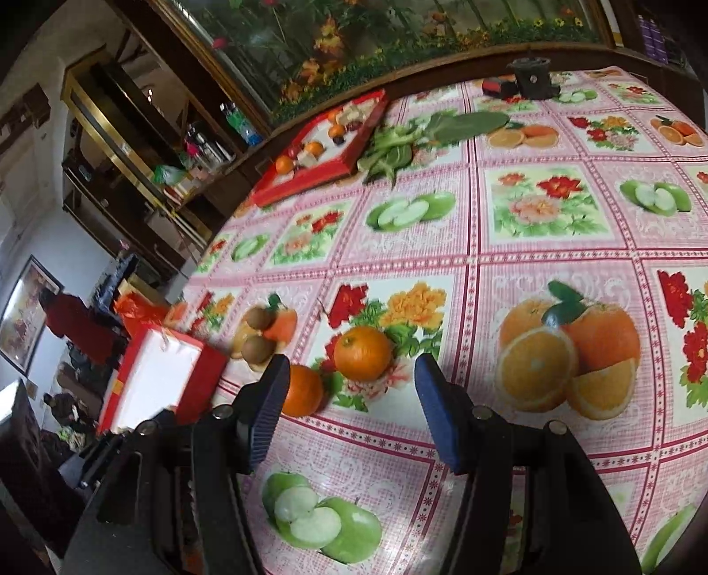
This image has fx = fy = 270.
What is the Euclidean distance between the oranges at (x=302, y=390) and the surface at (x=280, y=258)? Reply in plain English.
Around 18.8 centimeters, point to point.
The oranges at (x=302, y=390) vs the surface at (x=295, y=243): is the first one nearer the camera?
yes
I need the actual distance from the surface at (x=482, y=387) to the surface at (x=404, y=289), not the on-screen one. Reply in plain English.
roughly 8.7 centimeters
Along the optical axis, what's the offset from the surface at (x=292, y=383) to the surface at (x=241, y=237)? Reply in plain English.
25.9 centimeters more distance.
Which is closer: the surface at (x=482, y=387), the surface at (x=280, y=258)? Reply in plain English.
the surface at (x=482, y=387)
